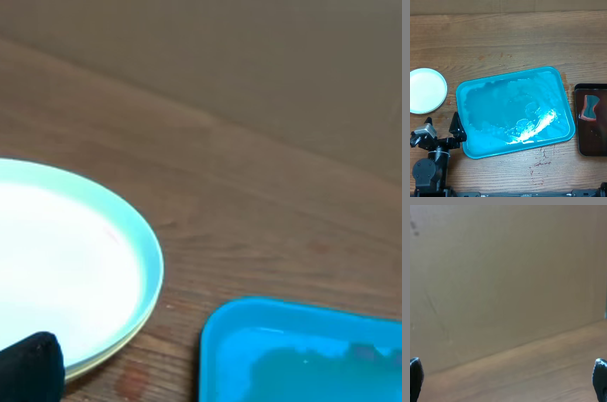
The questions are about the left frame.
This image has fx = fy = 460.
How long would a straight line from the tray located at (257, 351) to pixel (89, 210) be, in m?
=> 0.158 m
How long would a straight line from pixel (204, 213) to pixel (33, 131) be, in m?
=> 0.176 m
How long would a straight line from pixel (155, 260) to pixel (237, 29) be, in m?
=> 0.354 m
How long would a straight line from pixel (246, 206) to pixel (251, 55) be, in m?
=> 0.219 m
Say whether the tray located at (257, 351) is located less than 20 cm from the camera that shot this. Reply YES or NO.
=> NO
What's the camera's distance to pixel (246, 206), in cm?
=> 45.2 cm
